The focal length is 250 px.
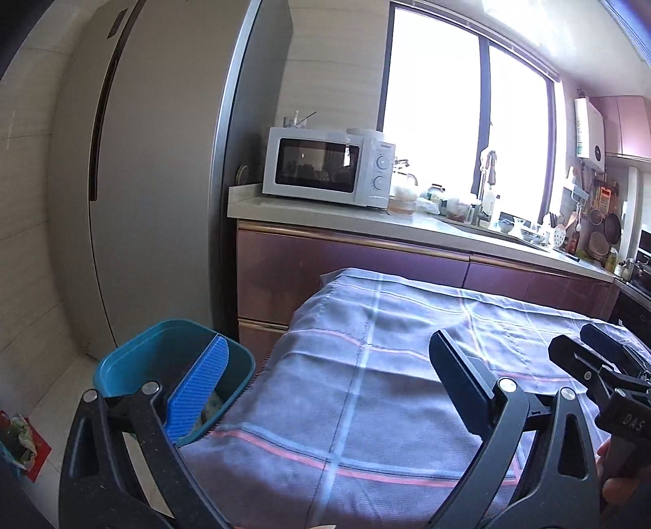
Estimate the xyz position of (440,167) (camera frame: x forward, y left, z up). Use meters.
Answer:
(1.250, -0.638, 0.541)

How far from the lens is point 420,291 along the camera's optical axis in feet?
1.46

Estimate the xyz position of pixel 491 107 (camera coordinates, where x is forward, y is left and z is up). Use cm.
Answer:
(111.8, -105.1, 99.9)

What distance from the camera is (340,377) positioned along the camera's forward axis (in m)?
0.23

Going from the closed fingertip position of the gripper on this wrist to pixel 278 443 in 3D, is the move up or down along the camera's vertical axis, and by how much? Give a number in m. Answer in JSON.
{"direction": "down", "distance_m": 0.099}

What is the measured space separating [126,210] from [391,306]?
755 mm

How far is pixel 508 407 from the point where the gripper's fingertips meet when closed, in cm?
9.7

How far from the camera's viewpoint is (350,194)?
83.2 cm

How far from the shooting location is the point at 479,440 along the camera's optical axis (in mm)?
152

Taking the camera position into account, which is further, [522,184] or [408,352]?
[522,184]

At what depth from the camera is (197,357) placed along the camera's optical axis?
83 millimetres

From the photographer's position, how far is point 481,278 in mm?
726

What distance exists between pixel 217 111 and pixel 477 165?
140.0 cm

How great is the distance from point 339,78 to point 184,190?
956mm

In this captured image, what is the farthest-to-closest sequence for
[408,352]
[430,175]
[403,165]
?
[430,175] > [403,165] > [408,352]

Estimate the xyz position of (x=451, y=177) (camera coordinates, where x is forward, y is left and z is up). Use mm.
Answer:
(1265, -710, 496)

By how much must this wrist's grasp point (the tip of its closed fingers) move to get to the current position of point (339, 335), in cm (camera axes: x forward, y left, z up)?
(16.0, -1.3, -5.2)

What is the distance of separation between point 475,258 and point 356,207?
17.74 inches

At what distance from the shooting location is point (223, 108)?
49.6 cm

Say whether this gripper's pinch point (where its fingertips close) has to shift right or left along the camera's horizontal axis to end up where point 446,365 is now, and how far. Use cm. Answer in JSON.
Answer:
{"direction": "right", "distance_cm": 4.9}

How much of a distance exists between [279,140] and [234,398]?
79.4 cm

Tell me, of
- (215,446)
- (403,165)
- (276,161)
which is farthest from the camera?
(403,165)

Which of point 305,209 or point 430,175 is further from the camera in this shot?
point 430,175

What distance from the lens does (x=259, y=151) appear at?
3.005 ft

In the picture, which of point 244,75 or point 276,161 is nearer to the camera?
point 244,75

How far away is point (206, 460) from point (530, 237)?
5.410 ft

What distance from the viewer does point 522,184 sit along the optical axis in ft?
4.18
